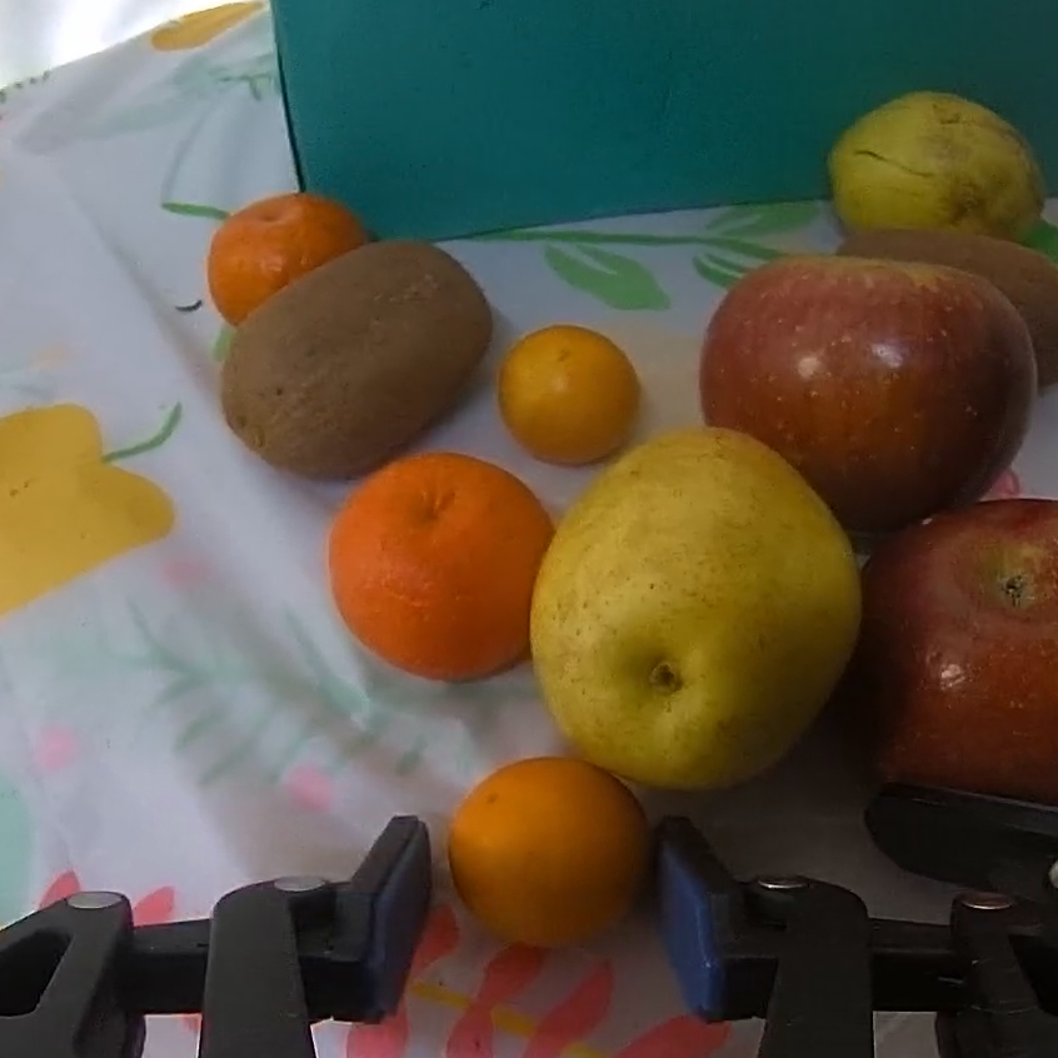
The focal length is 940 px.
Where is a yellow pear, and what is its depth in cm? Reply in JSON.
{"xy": [694, 605], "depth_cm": 12.9}
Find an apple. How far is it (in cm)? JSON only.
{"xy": [889, 379], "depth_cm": 15.2}
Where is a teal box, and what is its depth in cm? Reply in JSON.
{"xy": [534, 13], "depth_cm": 20.8}
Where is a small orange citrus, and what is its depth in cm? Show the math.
Position in the image: (548, 842)
Endpoints: (548, 757), (548, 947)
Span in the image = 947 - 757 = 190 px
True span ≈ 3.0 cm
Distance from the camera = focal length · true span / span in the image = 940 · 3.0 / 190 = 14.8 cm
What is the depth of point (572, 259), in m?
0.260
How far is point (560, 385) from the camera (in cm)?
19.7
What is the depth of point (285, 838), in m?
0.163
